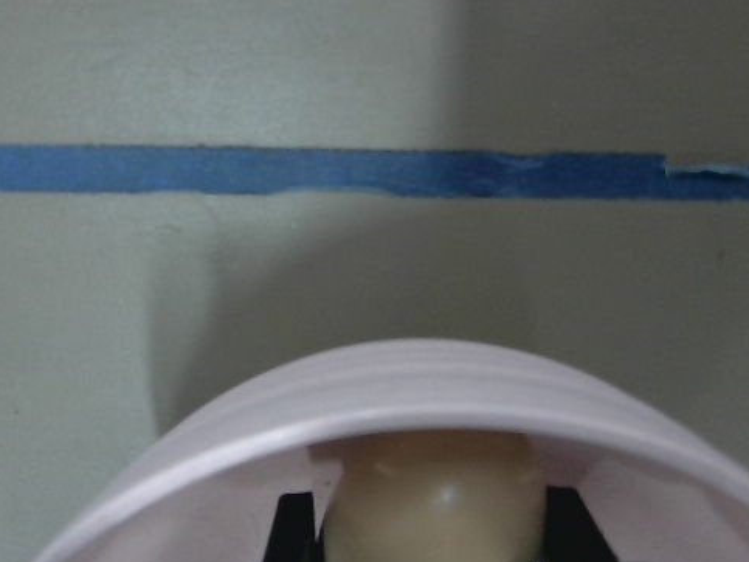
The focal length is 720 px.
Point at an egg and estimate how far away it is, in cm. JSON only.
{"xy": [433, 522], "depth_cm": 13.3}
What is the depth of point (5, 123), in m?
0.146
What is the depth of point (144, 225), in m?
0.153
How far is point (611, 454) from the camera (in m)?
0.154
